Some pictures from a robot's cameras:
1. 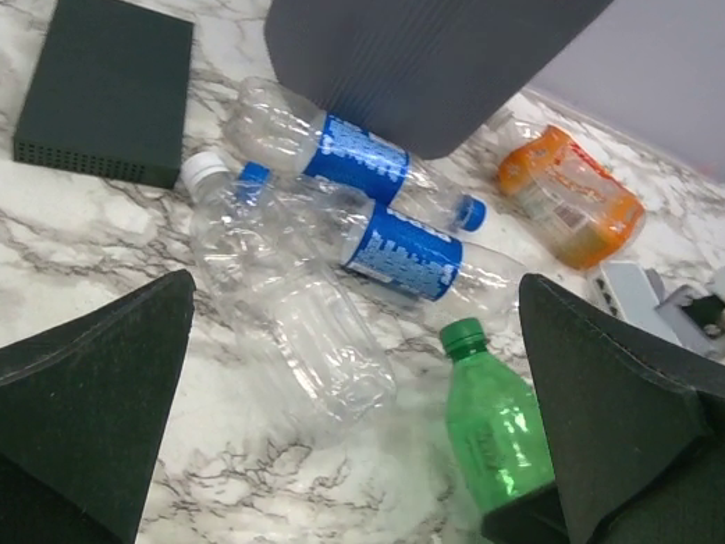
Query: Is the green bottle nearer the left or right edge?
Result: right
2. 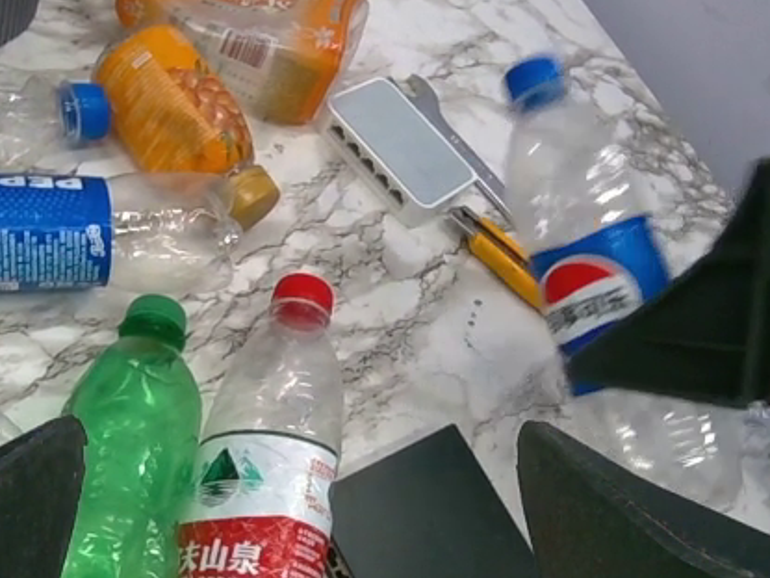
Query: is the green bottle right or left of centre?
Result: left
